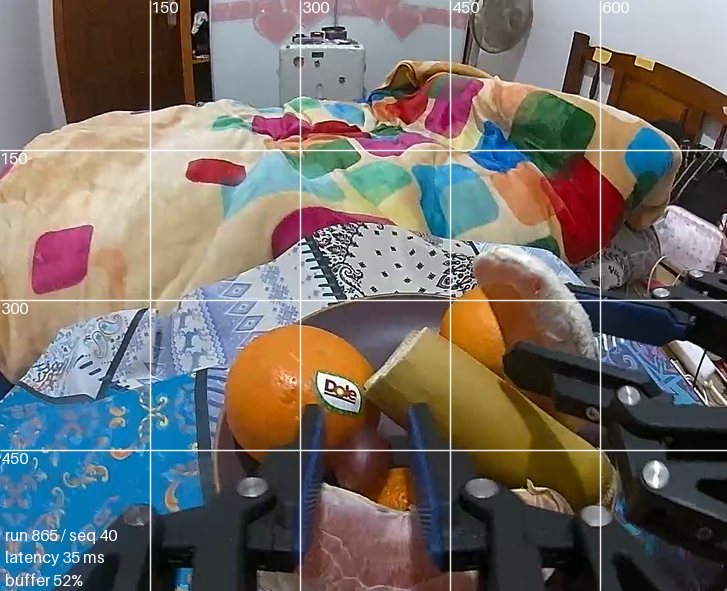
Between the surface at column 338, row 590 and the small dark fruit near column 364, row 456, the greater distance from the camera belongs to the small dark fruit near column 364, row 456.
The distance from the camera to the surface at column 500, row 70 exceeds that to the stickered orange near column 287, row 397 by 1.502 m.
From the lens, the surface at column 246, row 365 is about 0.143 m away.
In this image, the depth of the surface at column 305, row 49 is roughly 1.319 m.
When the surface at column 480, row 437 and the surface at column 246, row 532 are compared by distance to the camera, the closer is the surface at column 246, row 532.
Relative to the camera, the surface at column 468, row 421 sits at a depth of 0.123 m.
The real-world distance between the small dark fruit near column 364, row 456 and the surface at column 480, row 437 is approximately 0.043 m.
